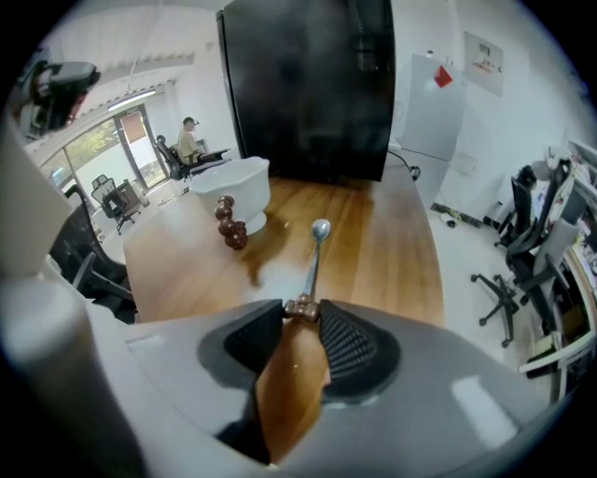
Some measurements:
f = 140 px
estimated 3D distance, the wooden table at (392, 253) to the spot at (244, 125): 40.5 centimeters
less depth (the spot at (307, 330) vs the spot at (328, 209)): The spot at (307, 330)
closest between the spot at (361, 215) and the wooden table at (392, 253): The wooden table at (392, 253)
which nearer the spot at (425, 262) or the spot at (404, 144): The spot at (425, 262)
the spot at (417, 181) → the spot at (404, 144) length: 38.9 centimeters
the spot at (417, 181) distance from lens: 107.1 centimeters
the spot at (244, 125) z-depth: 28.0 centimeters
